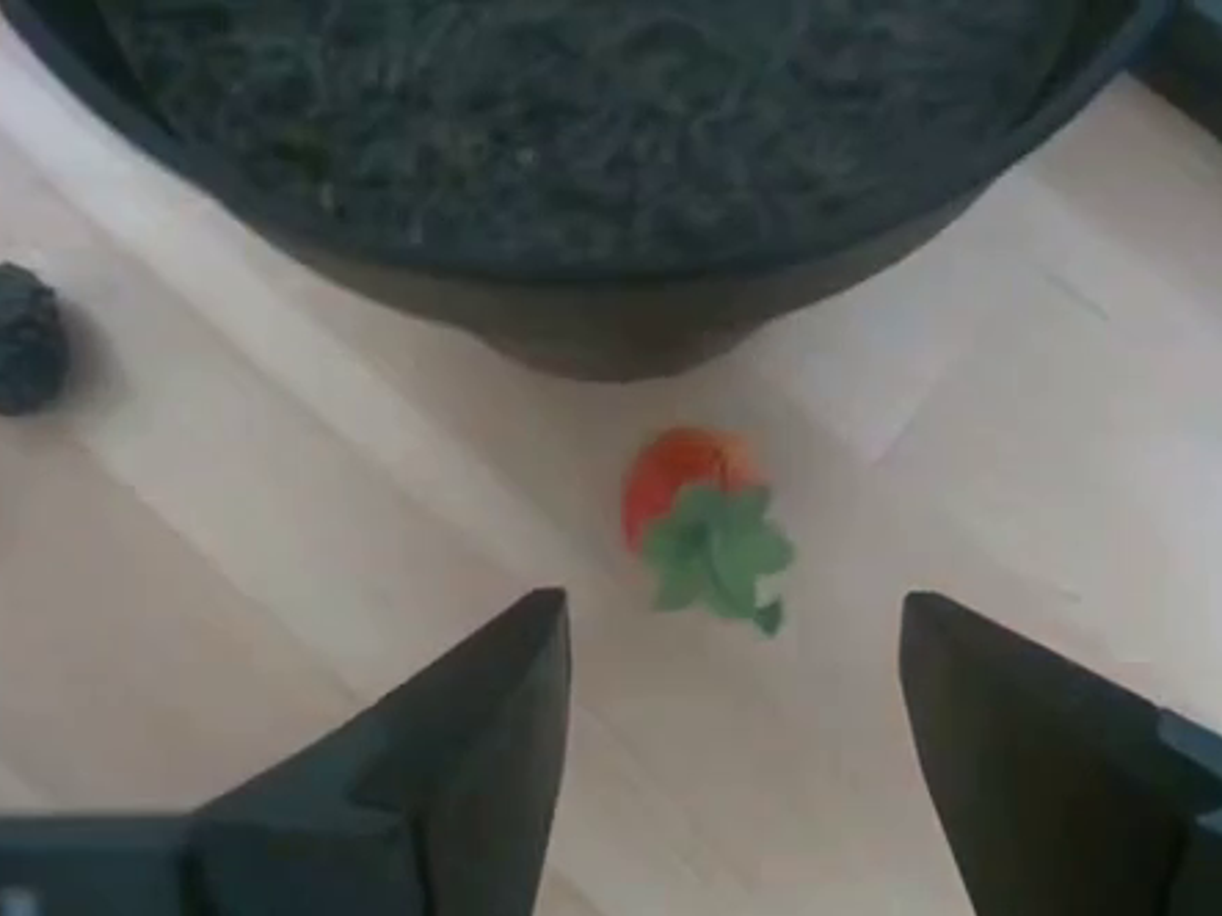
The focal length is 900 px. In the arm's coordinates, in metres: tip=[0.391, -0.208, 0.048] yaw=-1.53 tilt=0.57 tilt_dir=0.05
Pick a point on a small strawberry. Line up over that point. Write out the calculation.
Small strawberry: at (693, 511)
Going straight down, the gripper lands at: (726, 665)
Error right in the picture ≈ -0.006 m
Error up in the picture ≈ 0.024 m
Picture right, in the arm's axes = (cos(yaw), sin(yaw)) = (cos(-1.53), sin(-1.53)) = (0.041, -0.999)
Picture up, in the arm's axes = (-sin(yaw), cos(yaw)) = (0.999, 0.041)
Move = error right * picture right + error up * picture up = -0.006 * (0.041, -0.999) + 0.024 * (0.999, 0.041) = (0.024, 0.007) m
Goal = tip + move = (0.391, -0.208) + (0.024, 0.007) = (0.415, -0.201) m
Length of the move = sqrt(0.024^2 + 0.007^2) = 0.025 m
Lined up to begin with (within 0.02 m)? 0.025 >= 0.02, so no
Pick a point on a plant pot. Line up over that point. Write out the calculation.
Plant pot: at (583, 166)
Going straight down, the gripper lands at: (726, 665)
Error right in the picture ≈ -0.019 m
Error up in the picture ≈ 0.046 m
Picture right, in the arm's axes = (cos(yaw), sin(yaw)) = (cos(-1.53), sin(-1.53)) = (0.041, -0.999)
Picture up, in the arm's axes = (-sin(yaw), cos(yaw)) = (0.999, 0.041)
Move = error right * picture right + error up * picture up = -0.019 * (0.041, -0.999) + 0.046 * (0.999, 0.041) = (0.045, 0.021) m
Goal = tip + move = (0.391, -0.208) + (0.045, 0.021) = (0.436, -0.187) m
Length of the move = sqrt(0.045^2 + 0.021^2) = 0.050 m
Lined up to begin with (within 0.02 m)? 0.050 >= 0.02, so no
